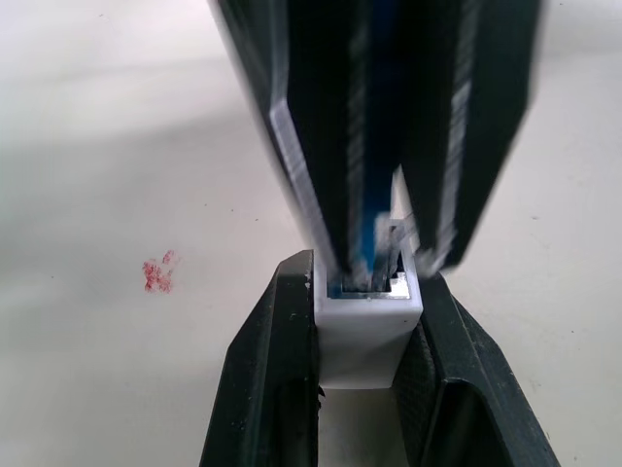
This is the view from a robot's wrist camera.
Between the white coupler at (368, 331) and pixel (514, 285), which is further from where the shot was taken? Farther: pixel (514, 285)
